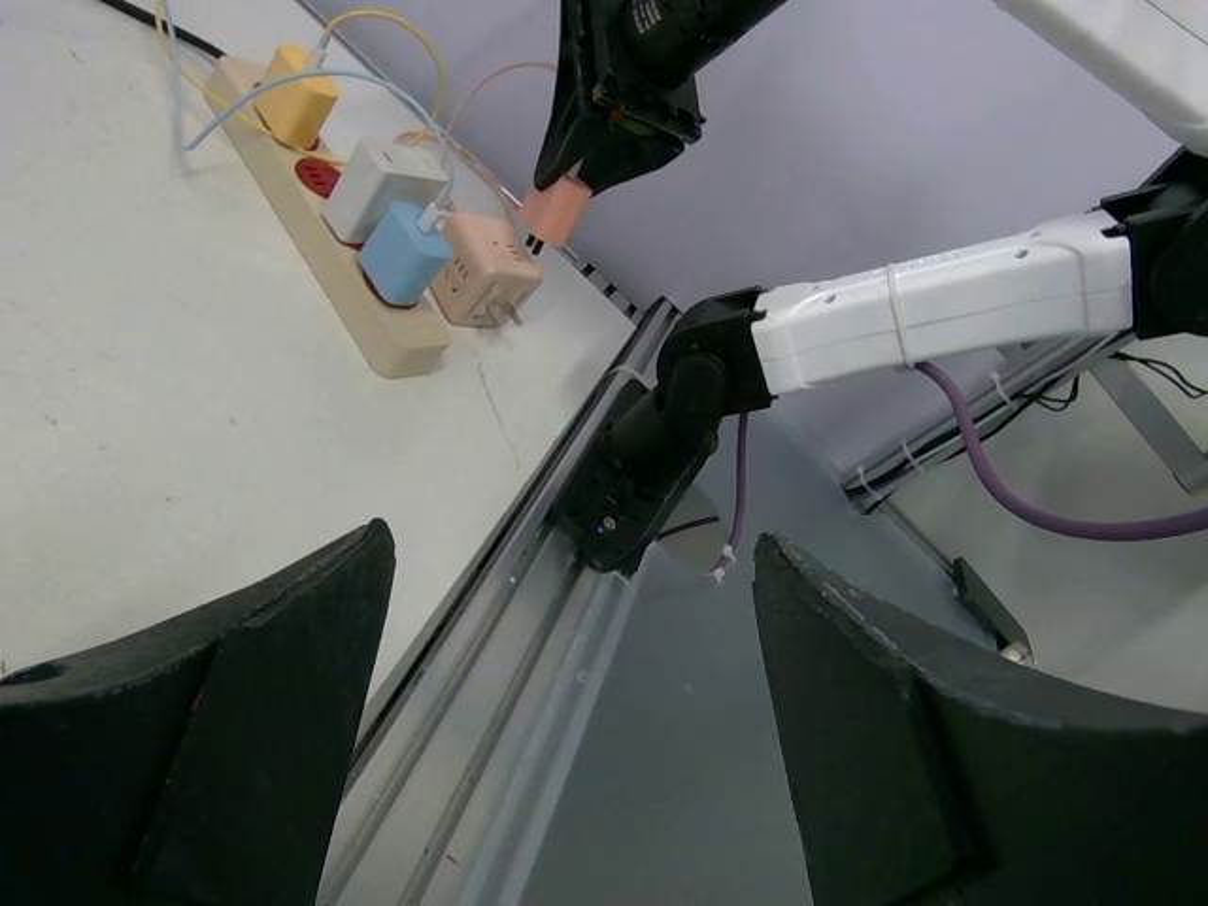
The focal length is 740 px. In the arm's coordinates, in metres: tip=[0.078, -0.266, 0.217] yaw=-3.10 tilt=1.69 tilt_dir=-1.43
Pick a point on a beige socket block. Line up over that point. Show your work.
Beige socket block: pixel (487, 278)
Where the gripper would land: (220, 847)
Error right in the picture ≈ 0.020 m
Error up in the picture ≈ 0.349 m
Picture right, in the arm's axes = (cos(yaw), sin(yaw)) = (cos(-3.10), sin(-3.10)) = (-0.999, -0.042)
Picture up, in the arm's axes = (-sin(yaw), cos(yaw)) = (0.042, -0.999)
Move = error right · picture right + error up · picture up = 0.020 · (-0.999, -0.042) + 0.349 · (0.042, -0.999) = (-0.005, -0.349) m
Target = tip + move = (0.078, -0.266) + (-0.005, -0.349) = (0.073, -0.615) m
Length of the move = √((-0.005)² + (-0.349)²) = 0.349 m
Lined up before moving (within 0.02 m)? 0.349 ≥ 0.02, so no
